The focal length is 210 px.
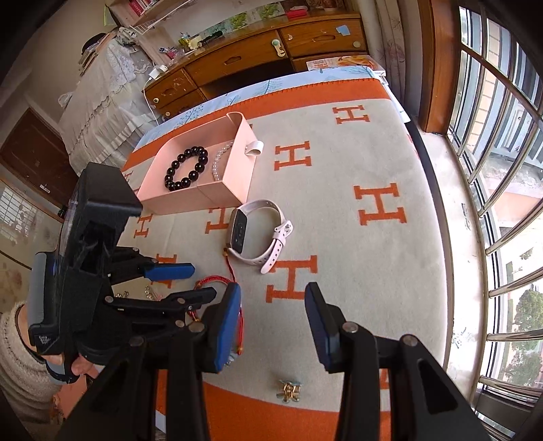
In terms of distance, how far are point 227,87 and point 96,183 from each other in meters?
1.17

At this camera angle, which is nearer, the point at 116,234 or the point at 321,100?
the point at 116,234

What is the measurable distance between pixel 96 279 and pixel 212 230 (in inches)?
6.44

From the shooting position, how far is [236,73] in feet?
2.70

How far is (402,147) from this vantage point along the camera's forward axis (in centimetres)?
18.9

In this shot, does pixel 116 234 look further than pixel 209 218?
No

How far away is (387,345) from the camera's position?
0.213 ft

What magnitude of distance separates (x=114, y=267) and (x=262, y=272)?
0.451 feet

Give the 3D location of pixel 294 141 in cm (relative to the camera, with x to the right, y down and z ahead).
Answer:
(2.8, -12.0, 25.0)

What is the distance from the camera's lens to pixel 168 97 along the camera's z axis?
87.3 cm

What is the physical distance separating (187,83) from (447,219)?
1.24 metres

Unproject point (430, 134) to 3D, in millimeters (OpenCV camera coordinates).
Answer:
(604, -378, 550)

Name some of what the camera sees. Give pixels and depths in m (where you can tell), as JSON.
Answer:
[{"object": "gold brooch", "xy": [288, 390], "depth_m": 0.130}, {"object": "wooden desk", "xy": [254, 54]}]

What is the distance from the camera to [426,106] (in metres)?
0.47

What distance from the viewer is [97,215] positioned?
0.07 meters

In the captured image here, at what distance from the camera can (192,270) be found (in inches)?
8.54

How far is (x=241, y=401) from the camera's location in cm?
14.7

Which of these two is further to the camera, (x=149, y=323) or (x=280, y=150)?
(x=280, y=150)
